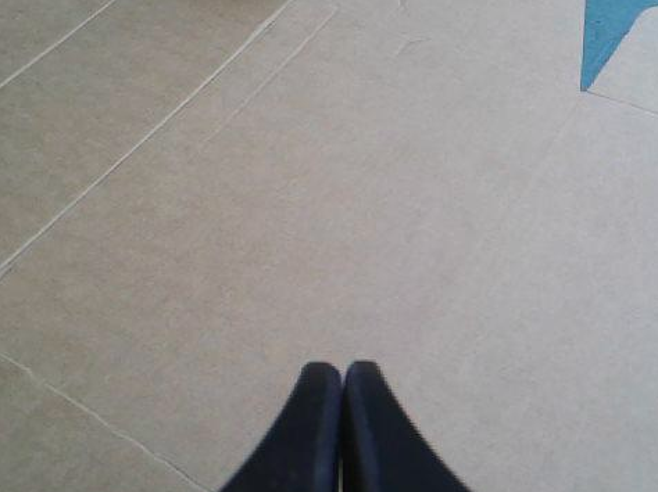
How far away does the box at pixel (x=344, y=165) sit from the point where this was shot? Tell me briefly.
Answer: I'd estimate 34.6 centimeters.
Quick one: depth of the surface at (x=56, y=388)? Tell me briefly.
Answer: It's roughly 27.8 centimeters from the lens.
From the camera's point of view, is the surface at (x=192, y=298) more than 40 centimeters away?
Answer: no
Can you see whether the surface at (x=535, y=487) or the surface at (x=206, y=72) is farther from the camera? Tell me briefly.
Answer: Farther: the surface at (x=206, y=72)
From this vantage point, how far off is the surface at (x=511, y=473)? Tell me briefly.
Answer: I'd estimate 25.6 centimeters.
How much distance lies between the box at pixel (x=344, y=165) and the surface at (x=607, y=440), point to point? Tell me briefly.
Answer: Estimated: 17.2 centimeters.
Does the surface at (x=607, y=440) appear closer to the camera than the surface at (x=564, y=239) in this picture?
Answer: yes
